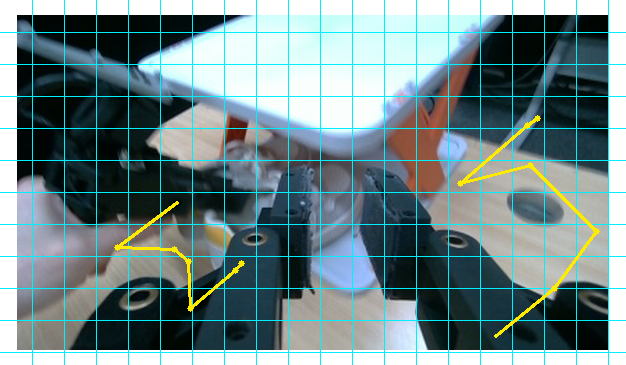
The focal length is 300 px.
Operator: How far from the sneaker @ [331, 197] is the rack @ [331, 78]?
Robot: 122 mm
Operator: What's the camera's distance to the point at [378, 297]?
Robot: 263 mm
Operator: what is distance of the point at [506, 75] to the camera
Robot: 1674 mm
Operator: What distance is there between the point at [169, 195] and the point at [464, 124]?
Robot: 1553 mm
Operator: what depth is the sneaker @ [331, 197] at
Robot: 291 mm
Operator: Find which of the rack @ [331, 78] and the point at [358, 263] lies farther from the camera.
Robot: The point at [358, 263]
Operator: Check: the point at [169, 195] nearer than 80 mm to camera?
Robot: No
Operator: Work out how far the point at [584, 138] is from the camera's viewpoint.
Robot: 1295 mm
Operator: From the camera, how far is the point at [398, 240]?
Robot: 74 mm
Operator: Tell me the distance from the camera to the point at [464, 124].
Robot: 1474 mm
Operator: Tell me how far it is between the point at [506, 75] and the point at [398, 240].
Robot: 2011 mm
